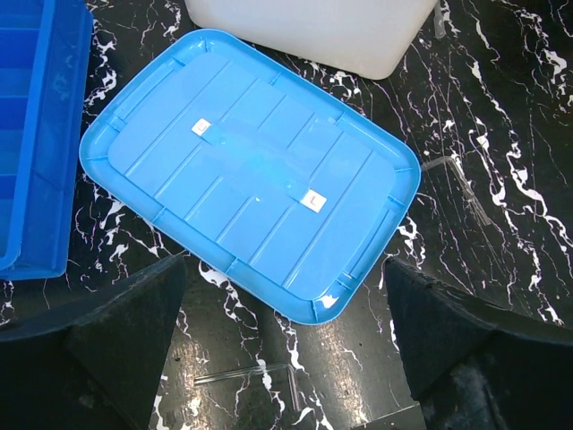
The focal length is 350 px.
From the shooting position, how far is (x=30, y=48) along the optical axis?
0.379 meters

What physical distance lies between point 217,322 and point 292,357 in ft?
0.271

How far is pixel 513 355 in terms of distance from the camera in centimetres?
6.5

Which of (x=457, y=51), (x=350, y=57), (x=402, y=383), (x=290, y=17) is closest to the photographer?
(x=402, y=383)

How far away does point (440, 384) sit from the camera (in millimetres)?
95

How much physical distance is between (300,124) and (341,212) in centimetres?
11.8

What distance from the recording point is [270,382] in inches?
13.26

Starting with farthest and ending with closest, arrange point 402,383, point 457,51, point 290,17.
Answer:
point 457,51 → point 290,17 → point 402,383

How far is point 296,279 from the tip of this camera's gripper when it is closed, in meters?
0.215

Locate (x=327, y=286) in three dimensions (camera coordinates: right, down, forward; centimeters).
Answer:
(4.1, 7.0, 36.0)

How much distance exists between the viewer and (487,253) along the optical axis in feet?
1.294

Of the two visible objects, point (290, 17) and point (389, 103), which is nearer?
point (290, 17)

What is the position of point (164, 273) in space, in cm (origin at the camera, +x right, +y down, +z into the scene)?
(-4.4, 2.0, 12.3)

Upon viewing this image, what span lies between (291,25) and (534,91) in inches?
13.42

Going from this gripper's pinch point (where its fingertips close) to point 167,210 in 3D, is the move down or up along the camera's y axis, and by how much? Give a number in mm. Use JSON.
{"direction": "up", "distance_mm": 27}

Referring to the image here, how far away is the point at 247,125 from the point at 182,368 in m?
0.268

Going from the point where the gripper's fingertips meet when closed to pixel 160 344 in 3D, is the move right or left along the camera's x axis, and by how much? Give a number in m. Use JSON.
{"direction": "left", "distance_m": 0.042}

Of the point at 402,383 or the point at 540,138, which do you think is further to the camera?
the point at 540,138

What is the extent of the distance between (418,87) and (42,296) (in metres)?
0.495

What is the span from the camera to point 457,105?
17.74 inches

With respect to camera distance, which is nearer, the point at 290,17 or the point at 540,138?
the point at 290,17

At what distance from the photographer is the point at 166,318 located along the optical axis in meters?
0.126

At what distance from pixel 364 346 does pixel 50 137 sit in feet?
1.235

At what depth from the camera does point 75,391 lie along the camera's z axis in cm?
7.3

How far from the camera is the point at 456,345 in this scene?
0.086 m

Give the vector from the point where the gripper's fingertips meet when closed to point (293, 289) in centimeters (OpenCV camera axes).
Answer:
(0.7, 5.4, 20.8)

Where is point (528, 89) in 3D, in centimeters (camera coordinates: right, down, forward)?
(32.7, -17.5, 46.8)
